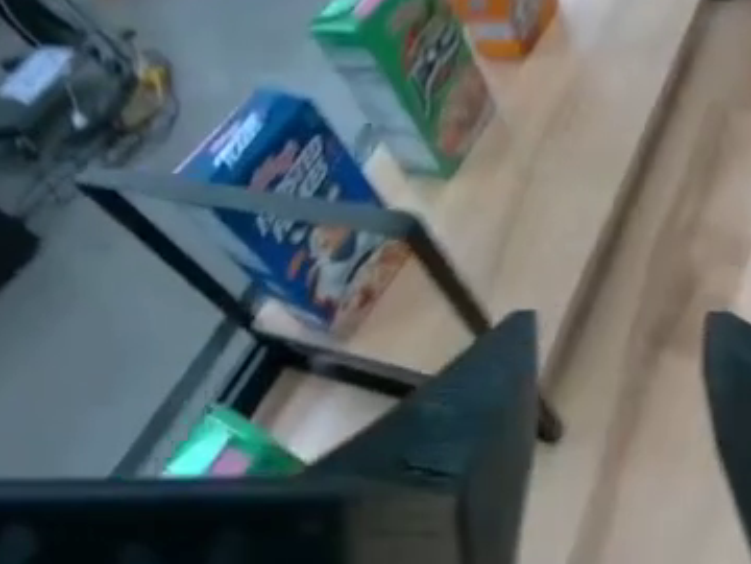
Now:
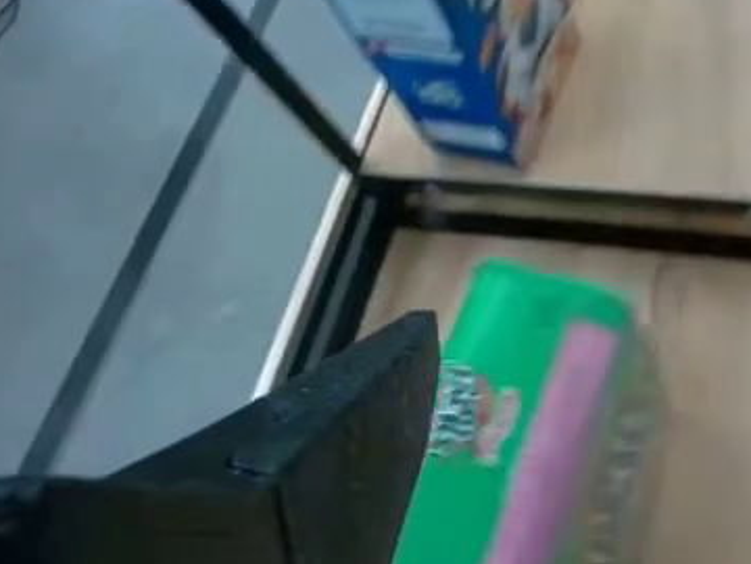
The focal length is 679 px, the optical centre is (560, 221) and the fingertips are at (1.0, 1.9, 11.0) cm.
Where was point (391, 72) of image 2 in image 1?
[249, 272]
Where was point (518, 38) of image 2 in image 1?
[331, 257]
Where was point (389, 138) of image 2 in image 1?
[268, 310]
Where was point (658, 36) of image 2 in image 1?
[461, 257]
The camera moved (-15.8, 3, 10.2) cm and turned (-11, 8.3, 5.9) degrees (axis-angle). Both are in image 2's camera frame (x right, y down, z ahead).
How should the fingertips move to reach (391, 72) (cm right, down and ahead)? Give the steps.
Same point in image 1: (249, 272)
Lens distortion: small
Corrected for the turn = (249, 272) rotated by (11, -8.3, -5.9) degrees = (122, 180)
Shift in x = 122 - 391 = -269 px
Pixels from centre = 122 - 560 = -438 px
Depth = (focal length * move right - pixels from centre * move ahead) / shift = (679 * (-15.8) - (-438) * 10.2) / (-269) = (-10728.2 - (-4467.6)) / (-269) = -6260.6 / (-269) = 23.3 cm
Right of the camera = (x - centre x) * depth / focal length = (391 - 560) * 23.3 / 679 = -5.8 cm
Down from the camera = (y - centre y) * depth / focal length = (72 - 221) * 23.3 / 679 = -5.1 cm
From the fingertips = (right, down, depth) - fingertips = (-5.8, -5.1, 23.3) - (1.0, 1.9, 11.0) = (-6.8, -7.0, 12.3) cm
Between the fingers? no
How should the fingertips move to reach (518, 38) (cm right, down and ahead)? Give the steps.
Same point in image 1: (331, 257)
Lens distortion: small
Corrected for the turn = (331, 257) rotated by (11, -8.3, -5.9) degrees = (212, 155)
Shift in x = 212 - 518 = -306 px
Pixels from centre = 212 - 560 = -348 px
Depth = (focal length * move right - pixels from centre * move ahead) / shift = (679 * (-15.8) - (-348) * 10.2) / (-306) = (-10728.2 - (-3549.6)) / (-306) = -7178.6 / (-306) = 23.5 cm
Right of the camera = (x - centre x) * depth / focal length = (518 - 560) * 23.5 / 679 = -1.5 cm
Down from the camera = (y - centre y) * depth / focal length = (38 - 221) * 23.5 / 679 = -6.3 cm
From the fingertips = (right, down, depth) - fingertips = (-1.5, -6.3, 23.5) - (1.0, 1.9, 11.0) = (-2.5, -8.2, 12.5) cm
Between the fingers? no
